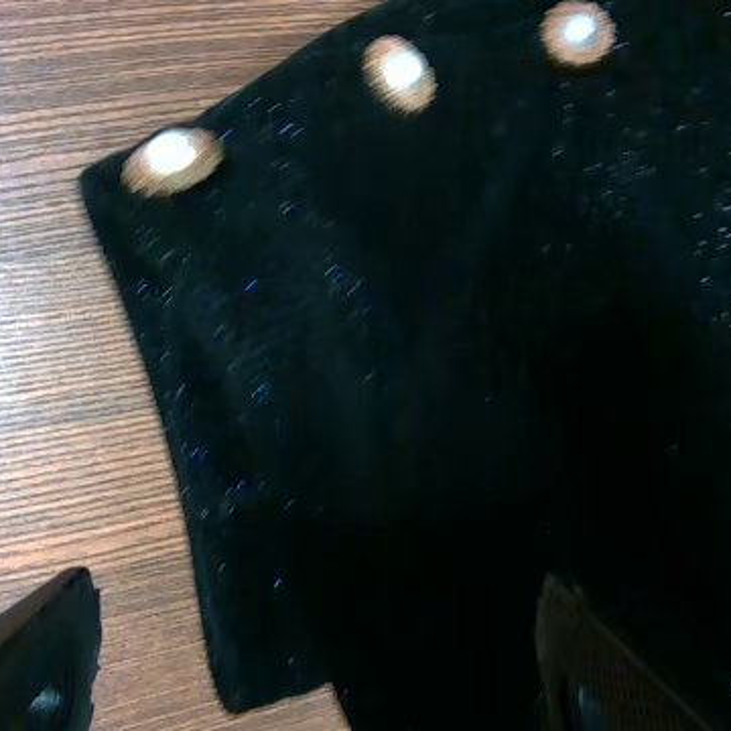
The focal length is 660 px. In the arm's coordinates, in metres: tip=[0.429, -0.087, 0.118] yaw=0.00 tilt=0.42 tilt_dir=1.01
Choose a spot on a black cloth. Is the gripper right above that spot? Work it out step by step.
Black cloth: pixel (496, 303)
Where the gripper would land: (231, 430)
Gap right in the picture ≈ 0.091 m
Gap up in the picture ≈ 0.043 m
Picture right, in the arm's axes = (cos(yaw), sin(yaw)) = (cos(0.00), sin(0.00)) = (1.000, 0.000)
Picture up, in the arm's axes = (-sin(yaw), cos(yaw)) = (0.000, 1.000)
Move = gap right × picture right + gap up × picture up = 0.091 × (1.000, 0.000) + 0.043 × (0.000, 1.000) = (0.091, 0.043) m
Goal = tip + move = (0.429, -0.087) + (0.091, 0.043) = (0.520, -0.044) m
Distance to move = √(0.091² + 0.043²) = 0.101 m
Lined up (within 0.02 m)? 0.101 ≥ 0.02, so no
